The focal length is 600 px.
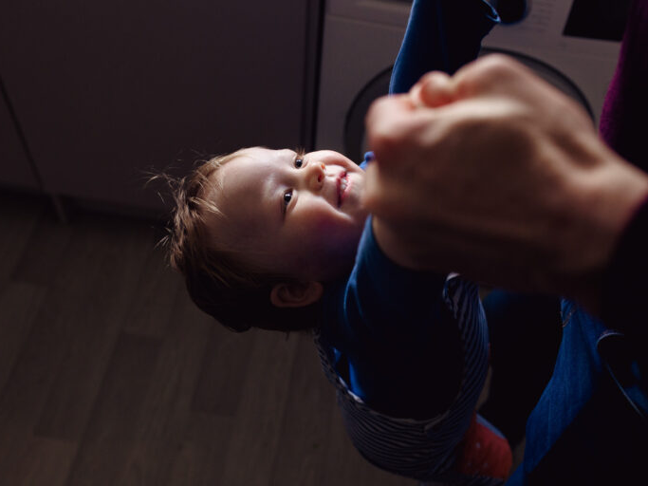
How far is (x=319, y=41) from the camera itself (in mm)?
1177

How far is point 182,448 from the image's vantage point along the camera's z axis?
1285 mm

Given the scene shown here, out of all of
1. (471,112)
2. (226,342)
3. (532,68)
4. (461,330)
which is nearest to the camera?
(471,112)

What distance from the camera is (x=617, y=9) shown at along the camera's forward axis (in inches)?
41.6

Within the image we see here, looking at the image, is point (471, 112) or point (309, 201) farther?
point (309, 201)

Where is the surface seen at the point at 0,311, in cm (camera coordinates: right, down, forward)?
(-79, 17, 146)

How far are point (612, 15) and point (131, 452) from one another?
4.15 ft

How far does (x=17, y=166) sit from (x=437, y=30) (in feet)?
4.12

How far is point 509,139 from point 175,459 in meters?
1.19

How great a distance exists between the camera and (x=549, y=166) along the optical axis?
26 centimetres

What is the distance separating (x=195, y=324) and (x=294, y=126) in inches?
20.8

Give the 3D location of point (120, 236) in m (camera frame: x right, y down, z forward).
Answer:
(-0.54, -0.02, 1.60)

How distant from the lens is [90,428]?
1304 millimetres

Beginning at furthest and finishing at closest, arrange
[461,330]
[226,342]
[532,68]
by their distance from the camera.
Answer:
[226,342] → [532,68] → [461,330]

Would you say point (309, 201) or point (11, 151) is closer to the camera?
point (309, 201)

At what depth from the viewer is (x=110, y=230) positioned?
1617 millimetres

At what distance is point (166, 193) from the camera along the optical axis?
147 cm

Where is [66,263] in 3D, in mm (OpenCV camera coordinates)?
(-662, 52, 1546)

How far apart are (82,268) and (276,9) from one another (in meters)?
0.85

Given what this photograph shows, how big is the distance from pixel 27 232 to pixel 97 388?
511 mm

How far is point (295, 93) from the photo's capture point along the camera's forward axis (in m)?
1.24

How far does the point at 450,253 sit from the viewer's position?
0.29 metres

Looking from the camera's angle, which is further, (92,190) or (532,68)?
(92,190)
